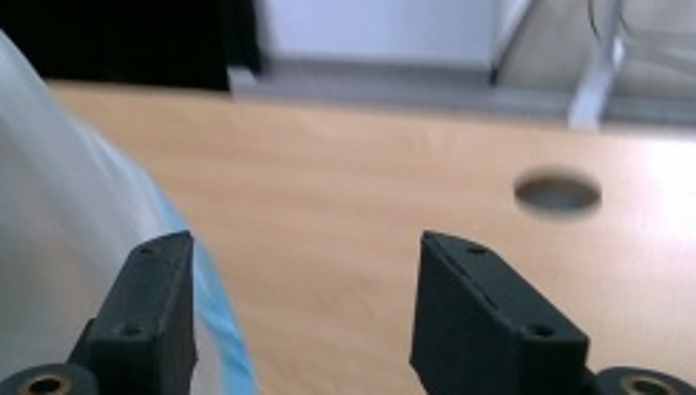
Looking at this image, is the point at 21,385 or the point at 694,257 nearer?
the point at 21,385

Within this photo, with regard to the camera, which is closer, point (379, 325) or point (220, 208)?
point (379, 325)

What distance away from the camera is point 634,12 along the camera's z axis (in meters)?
2.135

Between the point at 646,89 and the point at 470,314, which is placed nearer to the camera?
the point at 470,314

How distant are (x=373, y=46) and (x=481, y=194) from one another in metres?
1.574

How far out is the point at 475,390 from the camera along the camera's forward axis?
0.084 m

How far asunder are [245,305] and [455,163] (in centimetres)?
18.3

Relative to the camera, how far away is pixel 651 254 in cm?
35.2

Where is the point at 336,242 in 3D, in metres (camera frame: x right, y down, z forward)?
(-0.008, 0.028, 0.379)

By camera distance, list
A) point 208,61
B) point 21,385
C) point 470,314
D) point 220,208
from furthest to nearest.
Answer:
point 208,61
point 220,208
point 470,314
point 21,385

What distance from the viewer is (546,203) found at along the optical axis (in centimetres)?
39.6

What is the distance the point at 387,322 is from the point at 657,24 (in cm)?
203.3

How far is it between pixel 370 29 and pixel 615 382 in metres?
1.884

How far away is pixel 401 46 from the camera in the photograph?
1.894 m

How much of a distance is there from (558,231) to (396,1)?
61.10 inches

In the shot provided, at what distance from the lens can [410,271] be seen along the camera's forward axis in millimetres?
354

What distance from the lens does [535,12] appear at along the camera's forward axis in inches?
87.04

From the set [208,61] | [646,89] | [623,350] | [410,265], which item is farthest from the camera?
[646,89]

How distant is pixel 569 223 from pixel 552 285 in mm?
55

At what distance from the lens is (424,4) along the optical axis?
180.2 centimetres

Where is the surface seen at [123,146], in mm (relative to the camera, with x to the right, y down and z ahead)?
(-190, -44, 508)

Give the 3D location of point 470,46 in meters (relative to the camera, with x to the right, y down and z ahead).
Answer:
(0.331, -0.418, 1.842)

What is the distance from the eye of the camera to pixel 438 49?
1.869m
